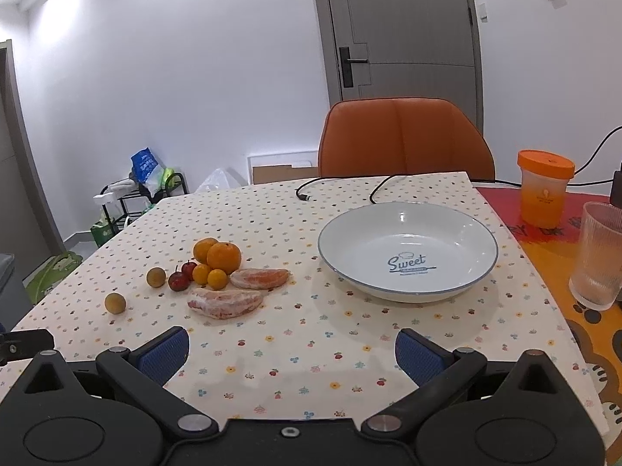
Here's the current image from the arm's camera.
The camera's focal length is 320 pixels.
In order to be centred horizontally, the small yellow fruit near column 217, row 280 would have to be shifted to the right.
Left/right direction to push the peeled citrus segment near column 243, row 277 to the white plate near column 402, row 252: right.
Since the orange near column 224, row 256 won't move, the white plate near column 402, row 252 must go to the left in the image to meet it.
